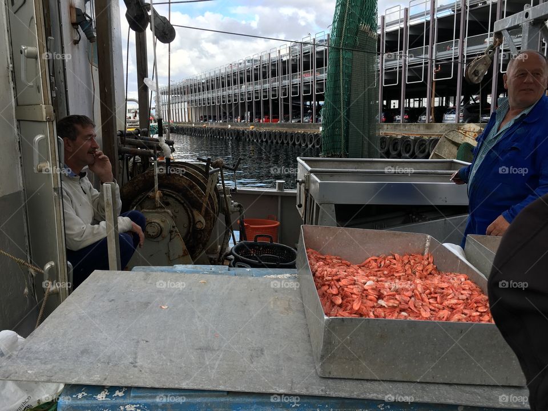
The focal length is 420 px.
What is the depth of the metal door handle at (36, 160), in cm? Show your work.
Edges: (39, 134), (42, 172)
Real size ≈ 24.4 cm
Apparent size = √((42 - 39)² + (172 - 134)²) = 38 px
Distance = focal length · real size / apparent size = 420 · 24.4 / 38 = 269.7 cm
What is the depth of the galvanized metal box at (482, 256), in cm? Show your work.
Edges: (500, 236), (486, 277)
Real size ≈ 22.6 cm
Apparent size = √((500 - 486)² + (277 - 236)²) = 43 px
Distance = focal length · real size / apparent size = 420 · 22.6 / 43 = 220.7 cm
